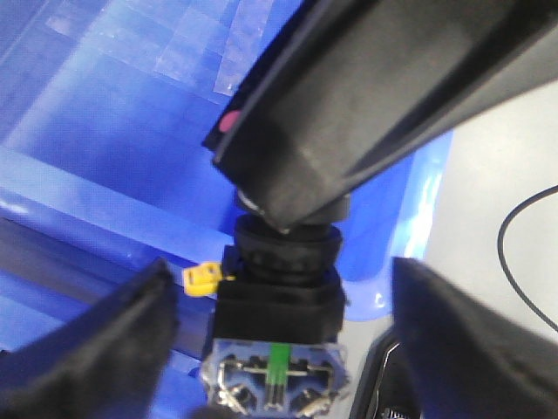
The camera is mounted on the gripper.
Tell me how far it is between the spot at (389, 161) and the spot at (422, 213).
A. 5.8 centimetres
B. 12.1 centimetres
B. 12.1 centimetres
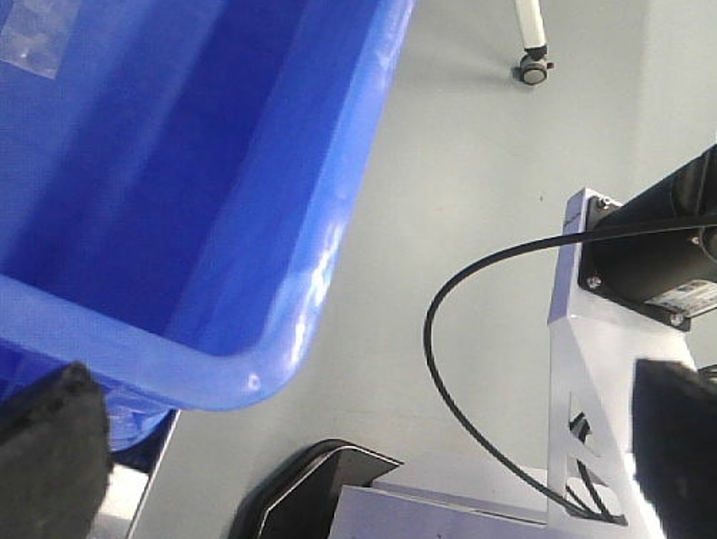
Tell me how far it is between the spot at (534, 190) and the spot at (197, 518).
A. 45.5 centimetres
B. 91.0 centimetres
B. 91.0 centimetres
